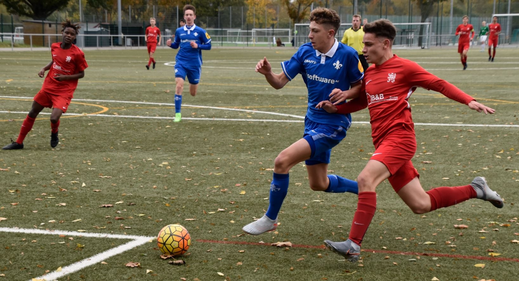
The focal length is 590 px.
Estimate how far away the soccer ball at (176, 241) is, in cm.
463.3
